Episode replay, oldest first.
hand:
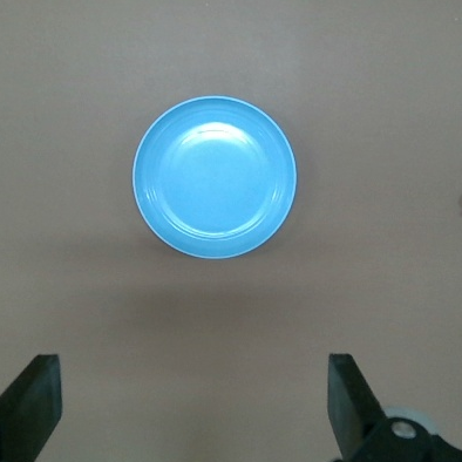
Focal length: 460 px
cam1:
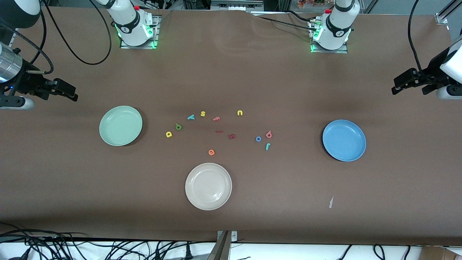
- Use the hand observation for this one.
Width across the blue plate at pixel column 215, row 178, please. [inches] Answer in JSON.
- {"estimate_in": 7.8}
